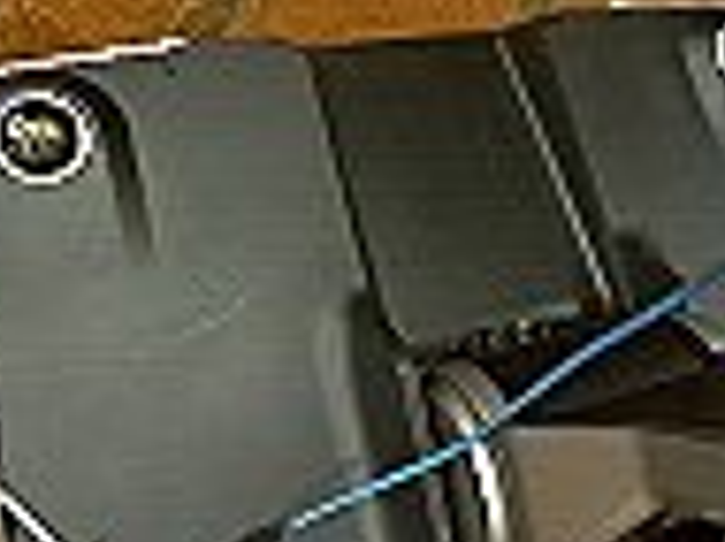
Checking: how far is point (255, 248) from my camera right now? About 42.5 cm from the camera.
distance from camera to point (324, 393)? Roughly 41.0 cm from the viewpoint.
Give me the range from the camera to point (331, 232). About 43.5 cm.
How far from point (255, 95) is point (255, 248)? Roughly 10.2 cm.
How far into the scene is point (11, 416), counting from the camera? Close to 38.7 cm.
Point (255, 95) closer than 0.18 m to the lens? No
